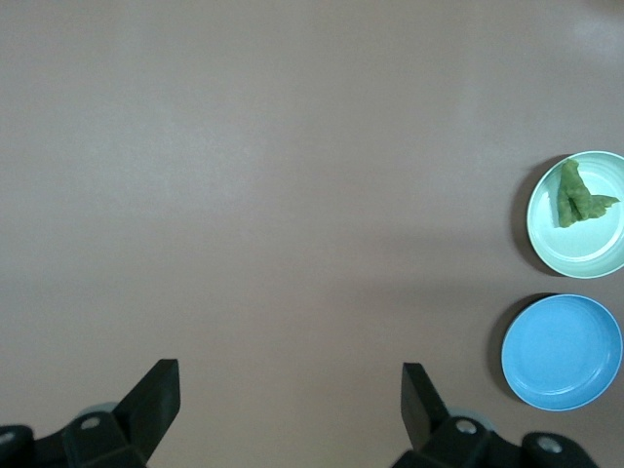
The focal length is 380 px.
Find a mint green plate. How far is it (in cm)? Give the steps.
Pixel: (586, 249)
Edge pixels: (575, 154), (575, 277)
Apparent size = 277 - 154 = 123 px
True size ≈ 19.2 cm
Depth = focal length · true size / apparent size = 380 · 19.2 / 123 = 59.3 cm
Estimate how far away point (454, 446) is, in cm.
9.8
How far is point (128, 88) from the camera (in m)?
0.570
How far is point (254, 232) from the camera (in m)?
0.598
